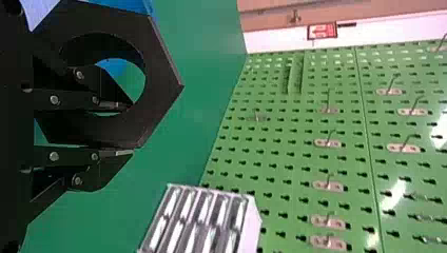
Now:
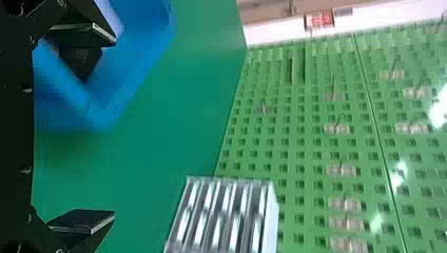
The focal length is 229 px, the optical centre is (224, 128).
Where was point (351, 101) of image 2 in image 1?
[345, 117]
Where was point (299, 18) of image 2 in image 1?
[303, 29]
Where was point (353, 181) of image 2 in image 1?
[340, 200]
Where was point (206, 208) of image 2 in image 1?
[183, 217]
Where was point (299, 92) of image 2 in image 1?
[295, 103]
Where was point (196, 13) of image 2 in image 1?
[192, 17]
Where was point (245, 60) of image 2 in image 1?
[243, 68]
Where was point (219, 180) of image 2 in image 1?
[200, 191]
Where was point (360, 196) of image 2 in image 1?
[344, 217]
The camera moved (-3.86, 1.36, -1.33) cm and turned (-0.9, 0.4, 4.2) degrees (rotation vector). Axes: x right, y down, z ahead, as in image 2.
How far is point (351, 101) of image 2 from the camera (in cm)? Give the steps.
Same point in image 1: (345, 117)
Lens distortion: small
Without the rotation = (345, 117) rotated by (0.9, -0.4, -4.2) degrees = (342, 105)
Disparity in x = 342 - 351 = -9 px, too small to triangulate
Depth by eye ≈ 78.4 cm
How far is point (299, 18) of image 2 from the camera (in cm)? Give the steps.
Same point in image 1: (303, 29)
Lens distortion: small
Without the rotation = (303, 29) rotated by (0.9, -0.4, -4.2) degrees = (294, 19)
Disparity in x = 294 - 299 = -5 px, too small to triangulate
Depth by eye ≈ 147.2 cm
